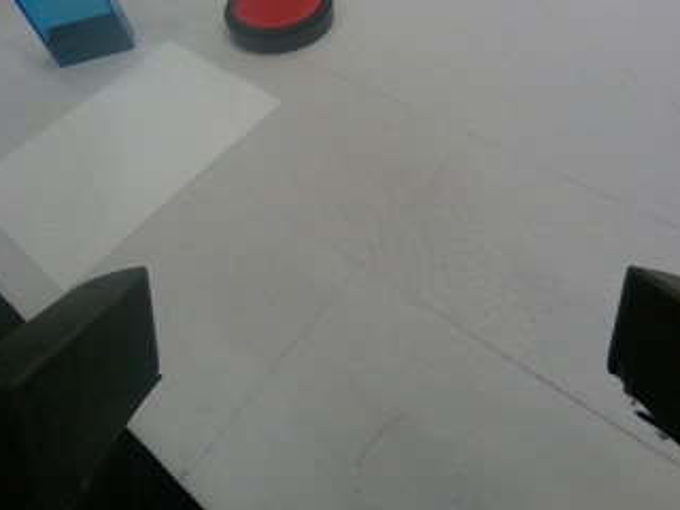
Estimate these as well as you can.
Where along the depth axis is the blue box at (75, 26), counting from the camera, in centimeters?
27.6 cm.
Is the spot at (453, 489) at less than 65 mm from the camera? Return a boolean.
False
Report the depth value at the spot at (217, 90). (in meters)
The camera is 0.269 m from the spot at (217, 90).
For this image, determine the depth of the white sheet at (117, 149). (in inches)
Roughly 9.9 in from the viewpoint.
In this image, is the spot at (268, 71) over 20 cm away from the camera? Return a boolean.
True
